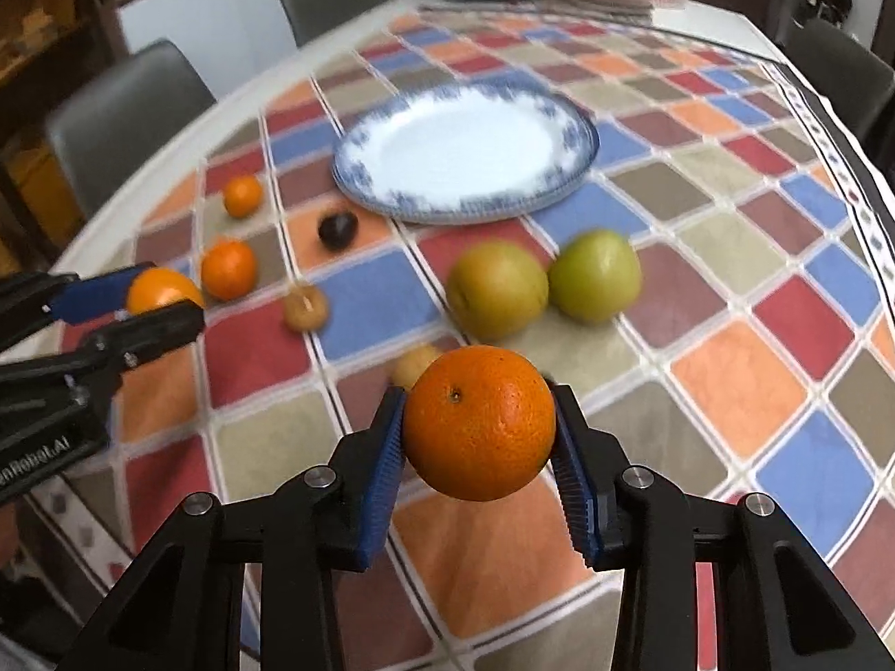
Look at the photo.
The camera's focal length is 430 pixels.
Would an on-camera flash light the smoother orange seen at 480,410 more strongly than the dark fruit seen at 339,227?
yes
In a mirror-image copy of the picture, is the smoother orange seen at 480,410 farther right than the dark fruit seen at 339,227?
no
